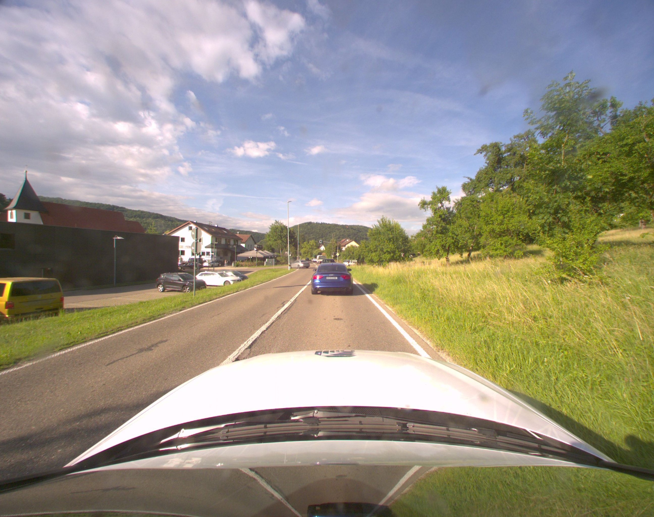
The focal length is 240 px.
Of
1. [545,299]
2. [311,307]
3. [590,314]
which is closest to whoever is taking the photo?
[590,314]

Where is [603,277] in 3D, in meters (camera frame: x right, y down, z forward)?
(7.85, 0.59, 7.06)

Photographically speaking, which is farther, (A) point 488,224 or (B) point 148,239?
(B) point 148,239

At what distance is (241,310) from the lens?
290 inches

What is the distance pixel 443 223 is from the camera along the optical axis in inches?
919

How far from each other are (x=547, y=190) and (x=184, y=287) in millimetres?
23232

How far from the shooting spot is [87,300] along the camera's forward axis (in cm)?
1687

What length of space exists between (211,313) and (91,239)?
26.9 meters

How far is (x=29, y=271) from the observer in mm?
20144

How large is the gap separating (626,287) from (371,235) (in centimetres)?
2649

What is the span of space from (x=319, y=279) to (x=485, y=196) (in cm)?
2598

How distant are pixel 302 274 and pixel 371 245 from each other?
33.0ft

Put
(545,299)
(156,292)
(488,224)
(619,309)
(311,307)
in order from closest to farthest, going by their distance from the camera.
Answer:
(619,309)
(545,299)
(311,307)
(156,292)
(488,224)

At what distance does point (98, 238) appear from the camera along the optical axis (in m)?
24.7

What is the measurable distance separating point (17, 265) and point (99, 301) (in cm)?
1002

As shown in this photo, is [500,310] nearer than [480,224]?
Yes

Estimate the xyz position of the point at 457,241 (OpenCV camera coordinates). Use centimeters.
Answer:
(1254, -153, 2440)

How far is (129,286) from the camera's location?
2462 cm

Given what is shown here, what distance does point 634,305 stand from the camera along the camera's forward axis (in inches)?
178

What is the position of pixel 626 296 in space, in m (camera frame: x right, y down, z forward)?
(5.78, 0.77, 4.80)

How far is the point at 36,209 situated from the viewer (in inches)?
2187

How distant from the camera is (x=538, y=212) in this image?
9003 mm

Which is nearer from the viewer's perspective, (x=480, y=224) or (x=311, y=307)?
(x=311, y=307)
